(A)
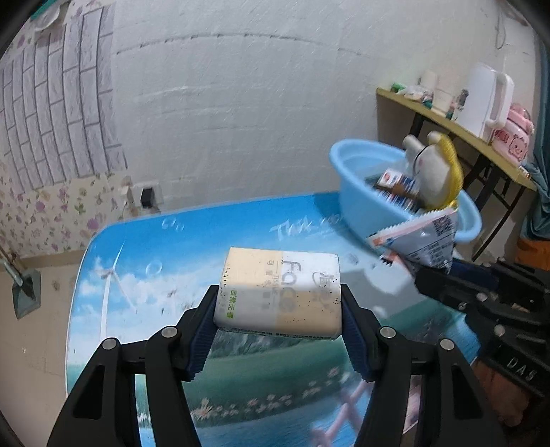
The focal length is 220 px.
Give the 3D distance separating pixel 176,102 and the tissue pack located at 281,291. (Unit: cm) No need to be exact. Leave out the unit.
65
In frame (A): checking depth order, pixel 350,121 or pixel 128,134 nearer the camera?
pixel 128,134
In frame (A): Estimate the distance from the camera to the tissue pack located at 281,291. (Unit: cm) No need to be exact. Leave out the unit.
10
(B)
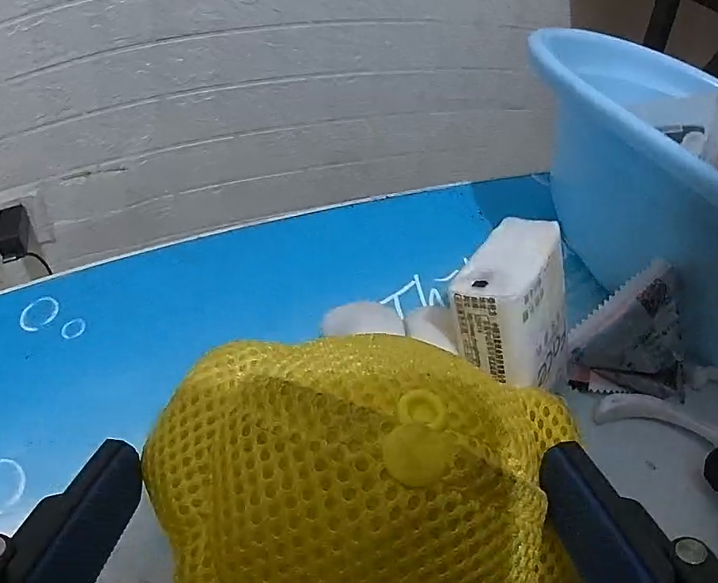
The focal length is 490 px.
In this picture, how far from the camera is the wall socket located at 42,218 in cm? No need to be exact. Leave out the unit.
58
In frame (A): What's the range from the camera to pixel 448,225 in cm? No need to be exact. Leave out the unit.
10
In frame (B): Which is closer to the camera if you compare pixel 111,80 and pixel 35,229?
pixel 111,80
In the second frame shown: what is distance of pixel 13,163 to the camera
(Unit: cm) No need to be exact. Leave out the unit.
51
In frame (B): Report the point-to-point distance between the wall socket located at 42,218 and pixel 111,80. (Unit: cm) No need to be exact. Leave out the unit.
23
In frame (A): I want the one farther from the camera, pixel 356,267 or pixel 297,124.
pixel 297,124
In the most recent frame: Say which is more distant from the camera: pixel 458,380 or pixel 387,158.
pixel 387,158
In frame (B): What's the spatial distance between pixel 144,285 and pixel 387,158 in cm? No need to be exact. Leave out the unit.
61
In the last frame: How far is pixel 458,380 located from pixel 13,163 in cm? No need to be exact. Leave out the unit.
65
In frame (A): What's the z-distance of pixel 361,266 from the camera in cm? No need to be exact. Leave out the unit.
26
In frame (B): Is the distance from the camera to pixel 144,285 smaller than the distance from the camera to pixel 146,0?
Yes
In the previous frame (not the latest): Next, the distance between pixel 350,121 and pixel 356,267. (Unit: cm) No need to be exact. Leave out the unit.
67
